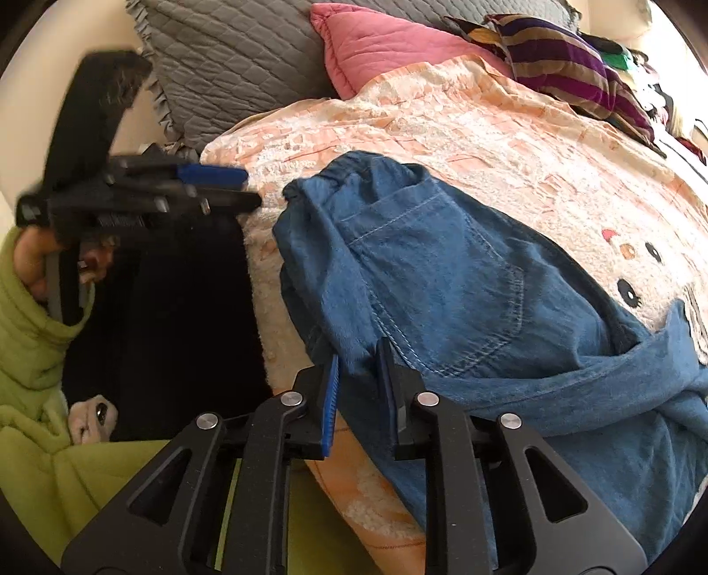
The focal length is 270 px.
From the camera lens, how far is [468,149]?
0.316m

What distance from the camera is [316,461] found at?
5.36 inches

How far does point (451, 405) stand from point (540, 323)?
85mm

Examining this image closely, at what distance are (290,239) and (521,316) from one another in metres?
0.138

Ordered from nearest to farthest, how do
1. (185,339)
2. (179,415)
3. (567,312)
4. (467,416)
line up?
(467,416)
(567,312)
(179,415)
(185,339)

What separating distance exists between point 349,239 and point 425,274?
0.047 m

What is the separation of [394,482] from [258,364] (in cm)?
13.1

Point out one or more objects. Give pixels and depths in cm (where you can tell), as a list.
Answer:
- green sleeve (31, 319)
- striped purple cushion (570, 67)
- blue denim pants (465, 283): 15.1 cm
- grey quilted pillow (230, 58)

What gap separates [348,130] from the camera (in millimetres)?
376

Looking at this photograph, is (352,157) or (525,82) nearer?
(352,157)

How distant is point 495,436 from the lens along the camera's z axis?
0.060 meters

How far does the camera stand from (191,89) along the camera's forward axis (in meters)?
0.417

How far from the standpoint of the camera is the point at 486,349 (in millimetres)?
123

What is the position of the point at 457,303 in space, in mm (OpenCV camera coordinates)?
(57, 12, 143)

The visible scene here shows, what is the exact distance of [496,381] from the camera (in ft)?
0.357

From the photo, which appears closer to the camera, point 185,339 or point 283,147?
point 185,339

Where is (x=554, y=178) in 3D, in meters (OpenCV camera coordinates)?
(0.260, -0.134, 0.264)

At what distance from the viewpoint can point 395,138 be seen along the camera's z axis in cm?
35.2
